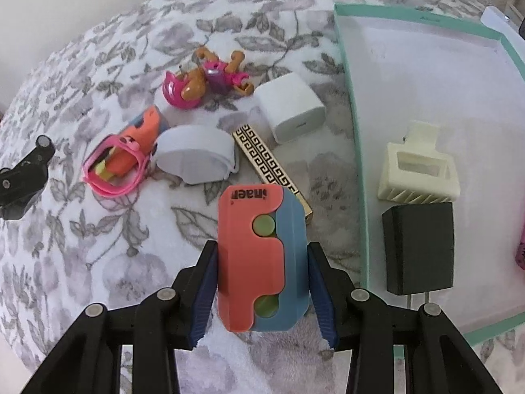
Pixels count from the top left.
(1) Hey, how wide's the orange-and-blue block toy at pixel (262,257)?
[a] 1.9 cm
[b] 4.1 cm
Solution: b
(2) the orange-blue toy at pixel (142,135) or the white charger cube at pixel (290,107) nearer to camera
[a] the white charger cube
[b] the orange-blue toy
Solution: a
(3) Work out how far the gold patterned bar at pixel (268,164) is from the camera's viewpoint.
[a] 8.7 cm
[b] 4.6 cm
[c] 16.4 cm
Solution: c
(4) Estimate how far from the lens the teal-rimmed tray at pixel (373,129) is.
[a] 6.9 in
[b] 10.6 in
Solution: a
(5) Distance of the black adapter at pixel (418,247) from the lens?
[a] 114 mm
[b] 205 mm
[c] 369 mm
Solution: a
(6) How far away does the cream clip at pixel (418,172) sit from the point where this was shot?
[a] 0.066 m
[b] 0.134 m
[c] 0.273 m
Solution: b
